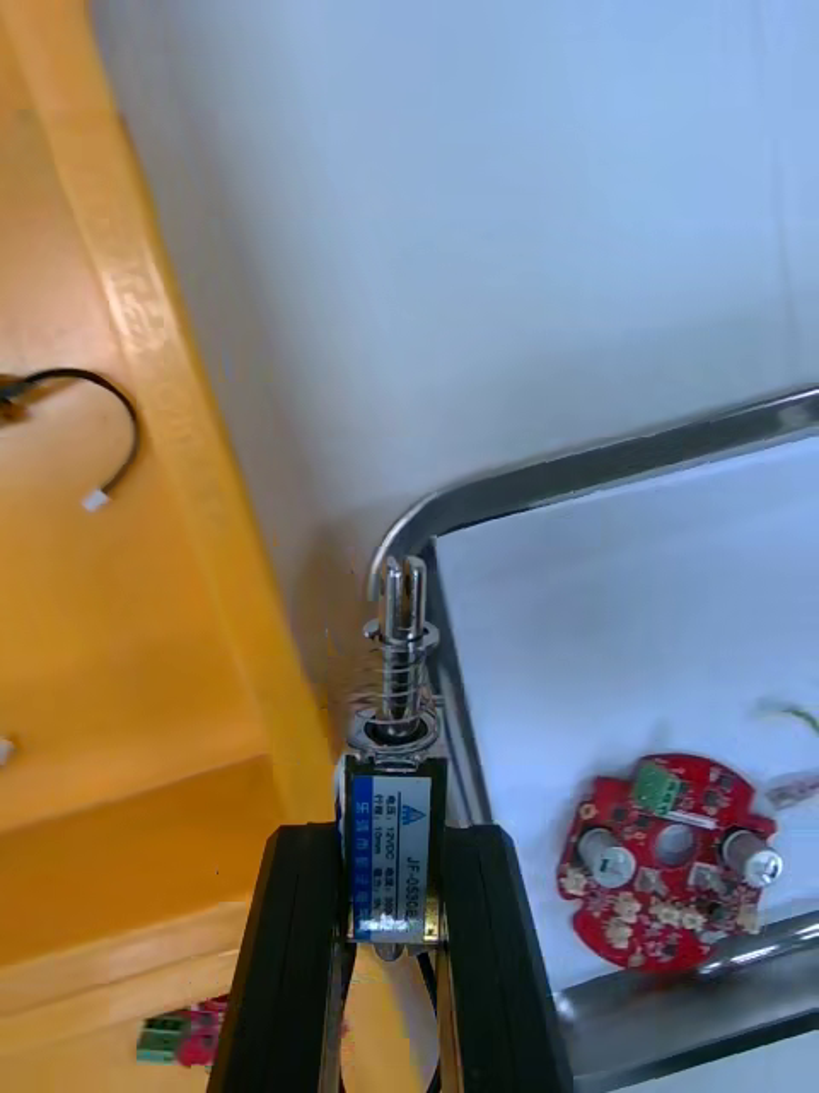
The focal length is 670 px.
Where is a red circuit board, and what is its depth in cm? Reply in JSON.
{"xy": [661, 916], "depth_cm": 26.8}
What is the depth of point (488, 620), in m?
0.25
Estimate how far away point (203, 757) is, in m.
0.25
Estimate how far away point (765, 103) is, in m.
0.22
